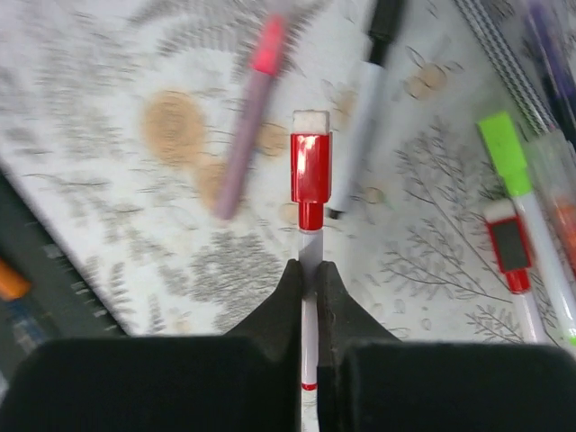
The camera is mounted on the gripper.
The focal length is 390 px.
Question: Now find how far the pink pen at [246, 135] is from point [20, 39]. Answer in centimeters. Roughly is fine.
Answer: 15 centimeters

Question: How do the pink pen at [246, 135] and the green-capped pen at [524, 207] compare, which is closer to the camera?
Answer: the green-capped pen

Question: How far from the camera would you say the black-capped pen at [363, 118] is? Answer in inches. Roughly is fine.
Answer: 7 inches

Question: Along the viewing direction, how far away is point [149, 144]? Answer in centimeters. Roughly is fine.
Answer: 22 centimeters

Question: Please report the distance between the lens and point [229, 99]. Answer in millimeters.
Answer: 199 millimeters

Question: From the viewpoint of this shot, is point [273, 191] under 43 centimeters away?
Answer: yes

